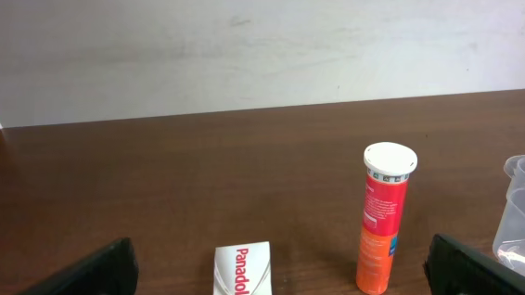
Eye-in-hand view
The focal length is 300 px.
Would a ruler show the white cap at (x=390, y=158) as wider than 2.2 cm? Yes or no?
Yes.
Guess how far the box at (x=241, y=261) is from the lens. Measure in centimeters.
26.2 cm.
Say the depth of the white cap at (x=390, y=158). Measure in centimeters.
20.0 cm.
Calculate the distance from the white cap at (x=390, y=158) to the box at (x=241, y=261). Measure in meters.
0.154 m.
